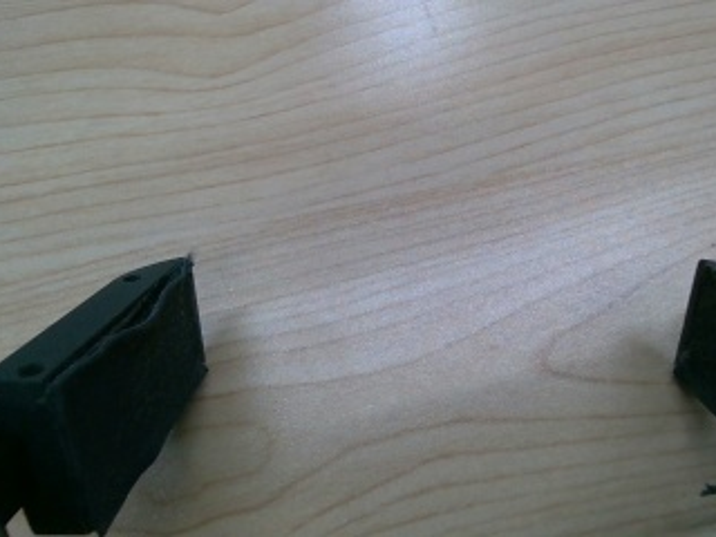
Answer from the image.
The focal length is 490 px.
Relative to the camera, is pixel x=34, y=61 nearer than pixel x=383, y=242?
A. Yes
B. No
B. No
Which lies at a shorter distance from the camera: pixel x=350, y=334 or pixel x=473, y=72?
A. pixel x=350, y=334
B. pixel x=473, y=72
A. pixel x=350, y=334
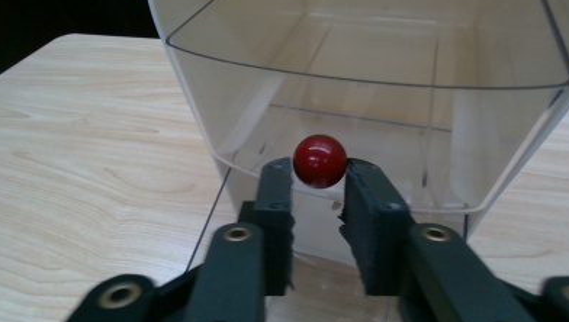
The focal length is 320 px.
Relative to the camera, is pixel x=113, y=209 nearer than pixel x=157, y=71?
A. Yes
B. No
A. Yes
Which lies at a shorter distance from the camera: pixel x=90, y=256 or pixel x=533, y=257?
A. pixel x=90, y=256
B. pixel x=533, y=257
B. pixel x=533, y=257
